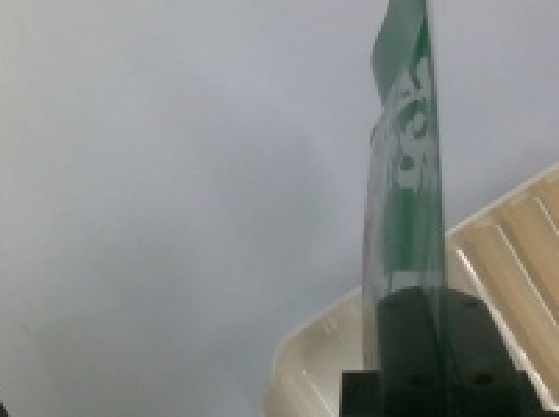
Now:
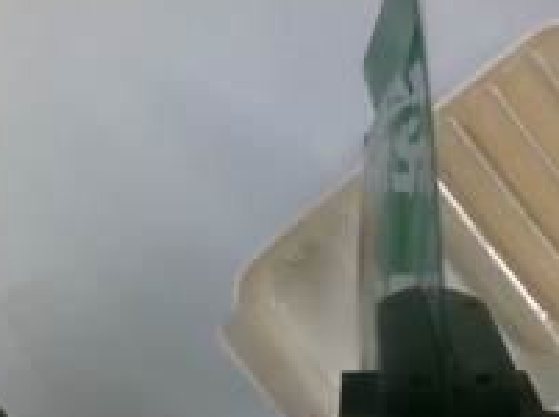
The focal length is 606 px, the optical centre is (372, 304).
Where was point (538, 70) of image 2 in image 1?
out of view
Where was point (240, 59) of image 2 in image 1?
[297, 133]
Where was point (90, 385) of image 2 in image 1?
out of view
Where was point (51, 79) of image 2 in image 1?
[114, 130]
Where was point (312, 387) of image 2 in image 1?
out of view
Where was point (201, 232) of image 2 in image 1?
[240, 291]
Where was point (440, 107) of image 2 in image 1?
[488, 209]
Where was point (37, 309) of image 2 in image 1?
[72, 347]
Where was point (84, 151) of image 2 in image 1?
[137, 202]
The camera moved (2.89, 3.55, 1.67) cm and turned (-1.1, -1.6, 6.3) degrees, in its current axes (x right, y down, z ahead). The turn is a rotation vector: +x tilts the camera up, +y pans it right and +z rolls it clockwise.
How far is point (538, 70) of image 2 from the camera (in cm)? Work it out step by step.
Same point in image 1: out of view, so can't triangulate
Depth ≈ 30.2 cm
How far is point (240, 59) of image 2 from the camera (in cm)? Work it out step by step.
Same point in image 1: (297, 133)
Lens distortion: small
With the camera's turn undone = (297, 133) rotated by (1.1, 1.6, -6.3) degrees = (295, 129)
Shift in y = 129 − 59 = 70 px
Pixels from centre = 129 − 304 = -175 px
Depth = (focal length × move down − pixels from centre × move ahead) / shift = (606 × 3.55 − (-175) × 1.67) / 70 = (2151.3 − (-292.25)) / 70 = 2443.55 / 70 = 34.9 cm
